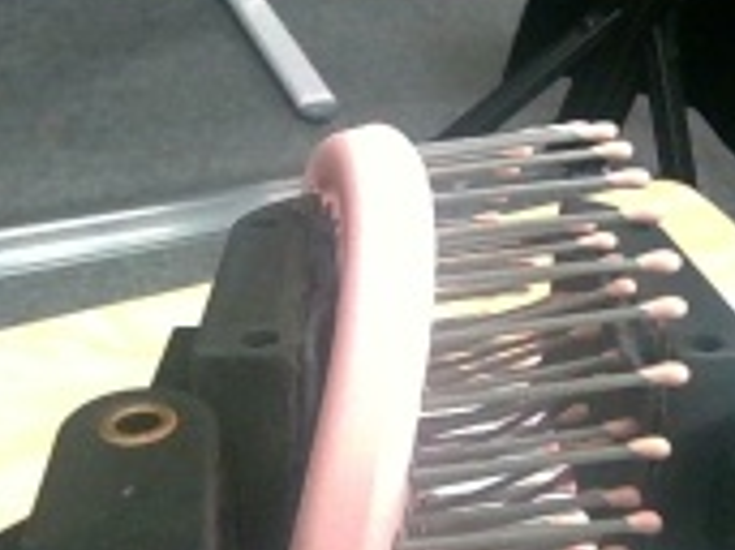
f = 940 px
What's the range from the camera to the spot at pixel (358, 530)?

6.8 cm

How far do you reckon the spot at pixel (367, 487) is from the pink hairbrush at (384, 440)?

0.4 cm

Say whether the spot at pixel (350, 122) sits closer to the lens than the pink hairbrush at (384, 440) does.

Nope

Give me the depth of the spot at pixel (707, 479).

8.2 cm

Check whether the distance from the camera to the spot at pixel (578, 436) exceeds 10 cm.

Nope

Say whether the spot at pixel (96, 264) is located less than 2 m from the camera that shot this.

Yep

